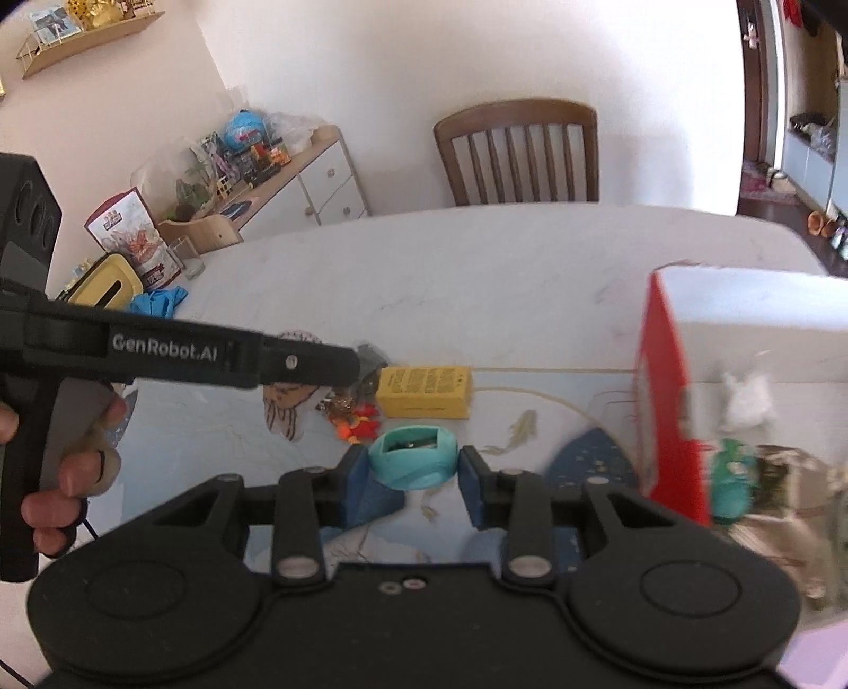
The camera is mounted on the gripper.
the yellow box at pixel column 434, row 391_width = 0.039 metres.
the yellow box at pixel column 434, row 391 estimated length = 0.075 metres.
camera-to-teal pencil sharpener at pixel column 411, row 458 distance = 0.128 metres.
